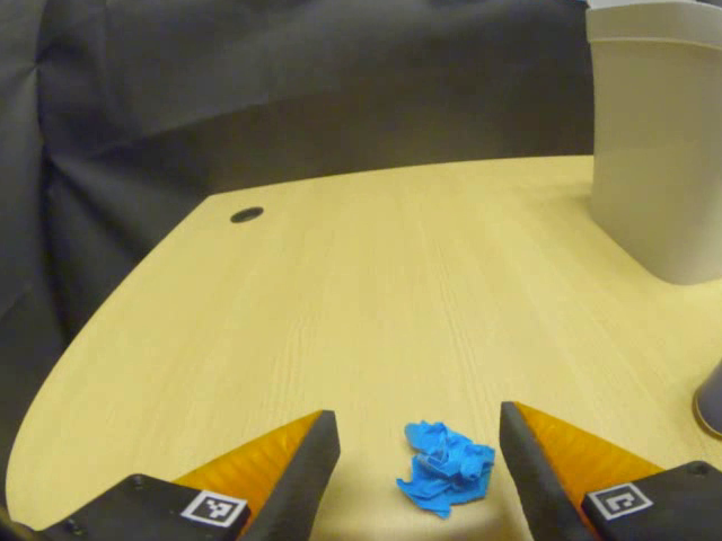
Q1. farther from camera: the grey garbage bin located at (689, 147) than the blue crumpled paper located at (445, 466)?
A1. yes

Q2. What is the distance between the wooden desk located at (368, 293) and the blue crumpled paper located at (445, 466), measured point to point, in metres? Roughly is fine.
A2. 0.21 metres

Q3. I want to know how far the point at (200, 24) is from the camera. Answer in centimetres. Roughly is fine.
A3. 49 centimetres

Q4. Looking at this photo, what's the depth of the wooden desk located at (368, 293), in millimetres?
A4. 348 millimetres

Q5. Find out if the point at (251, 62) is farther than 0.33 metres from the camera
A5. yes

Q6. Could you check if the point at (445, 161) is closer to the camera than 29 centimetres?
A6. no

